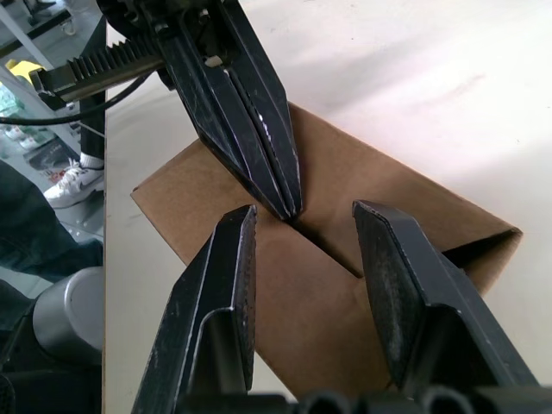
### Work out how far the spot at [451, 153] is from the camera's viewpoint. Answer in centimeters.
16.6 centimeters.

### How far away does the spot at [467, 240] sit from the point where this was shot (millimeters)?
Estimated at 88 millimeters.

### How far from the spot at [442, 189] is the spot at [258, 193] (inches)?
Looks like 2.3 inches.

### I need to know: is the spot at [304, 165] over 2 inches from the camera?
yes

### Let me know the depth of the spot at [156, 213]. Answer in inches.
Its depth is about 4.8 inches.

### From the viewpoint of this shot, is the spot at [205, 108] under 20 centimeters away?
yes

